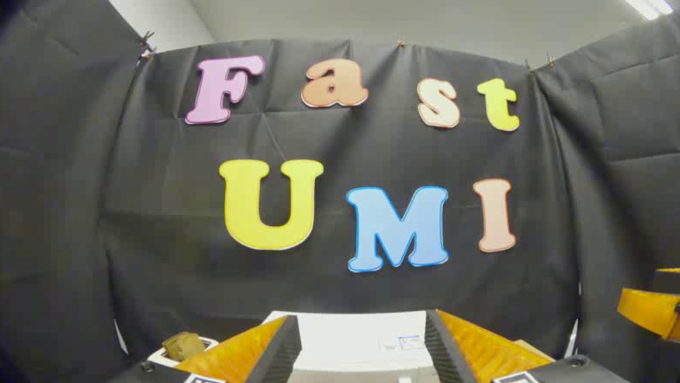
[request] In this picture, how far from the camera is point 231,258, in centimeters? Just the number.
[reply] 81.9
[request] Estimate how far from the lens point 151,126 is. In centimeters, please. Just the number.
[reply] 88.2
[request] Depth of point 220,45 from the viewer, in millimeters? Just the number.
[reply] 1059
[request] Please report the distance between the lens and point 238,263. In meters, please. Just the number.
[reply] 0.819
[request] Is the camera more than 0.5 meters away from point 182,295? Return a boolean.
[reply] True
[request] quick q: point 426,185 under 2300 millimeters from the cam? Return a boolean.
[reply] True
